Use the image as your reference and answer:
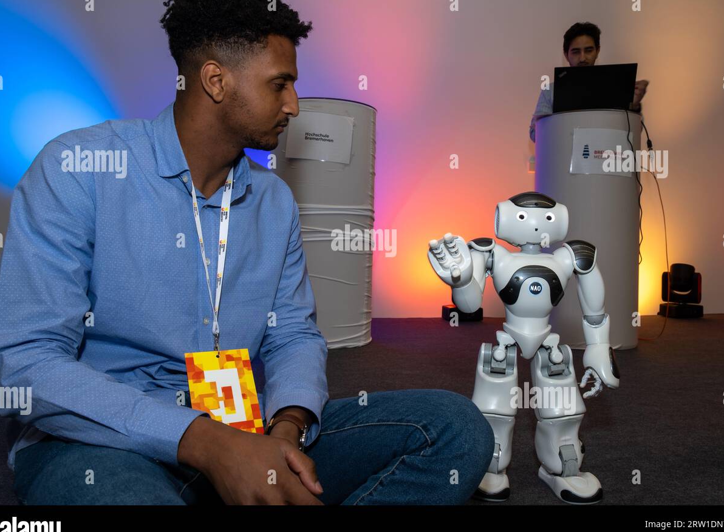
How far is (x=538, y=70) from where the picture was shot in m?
4.86

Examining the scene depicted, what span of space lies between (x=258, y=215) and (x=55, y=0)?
3.45m

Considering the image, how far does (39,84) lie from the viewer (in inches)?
147

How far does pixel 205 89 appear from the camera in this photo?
1344 mm

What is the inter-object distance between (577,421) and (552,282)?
1.31ft

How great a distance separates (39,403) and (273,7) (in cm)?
91

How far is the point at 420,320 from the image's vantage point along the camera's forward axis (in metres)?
4.79

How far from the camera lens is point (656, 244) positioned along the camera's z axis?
5045mm

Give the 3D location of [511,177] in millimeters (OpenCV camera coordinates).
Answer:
(1150, -684, 4926)

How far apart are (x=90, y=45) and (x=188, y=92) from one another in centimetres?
325

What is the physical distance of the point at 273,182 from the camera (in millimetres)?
1444

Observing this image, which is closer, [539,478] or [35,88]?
[539,478]

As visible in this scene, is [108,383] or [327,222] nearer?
[108,383]

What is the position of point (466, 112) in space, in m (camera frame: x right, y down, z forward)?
(0.79, -1.17, 4.85)

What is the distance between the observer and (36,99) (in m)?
3.70

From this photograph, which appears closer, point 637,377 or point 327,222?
point 637,377

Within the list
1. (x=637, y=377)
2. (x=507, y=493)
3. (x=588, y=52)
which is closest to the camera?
(x=507, y=493)

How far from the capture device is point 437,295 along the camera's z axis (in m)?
4.95

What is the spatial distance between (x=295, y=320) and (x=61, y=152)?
1.81 feet

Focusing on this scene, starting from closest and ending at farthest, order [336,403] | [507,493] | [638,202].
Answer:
[336,403]
[507,493]
[638,202]

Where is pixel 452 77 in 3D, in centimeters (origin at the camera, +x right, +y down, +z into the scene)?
(68, -142, 482)

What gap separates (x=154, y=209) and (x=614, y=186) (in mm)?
2820

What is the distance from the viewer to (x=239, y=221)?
1.32m
